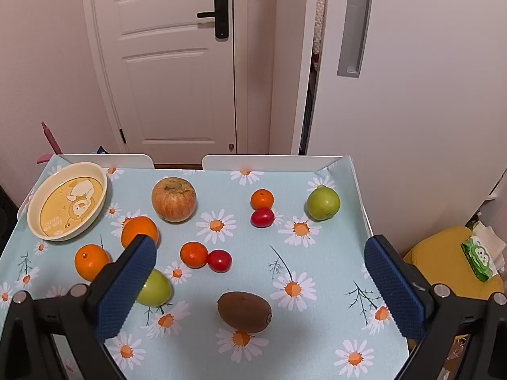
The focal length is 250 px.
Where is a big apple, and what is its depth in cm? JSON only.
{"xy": [173, 199], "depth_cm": 34.0}
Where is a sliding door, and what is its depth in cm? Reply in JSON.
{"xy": [419, 75], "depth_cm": 40.6}
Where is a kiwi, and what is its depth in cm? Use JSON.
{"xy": [244, 311], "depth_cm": 24.4}
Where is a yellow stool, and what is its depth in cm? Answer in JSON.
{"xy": [455, 263], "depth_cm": 61.2}
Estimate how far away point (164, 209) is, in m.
0.340
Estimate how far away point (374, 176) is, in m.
0.593
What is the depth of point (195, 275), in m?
0.310
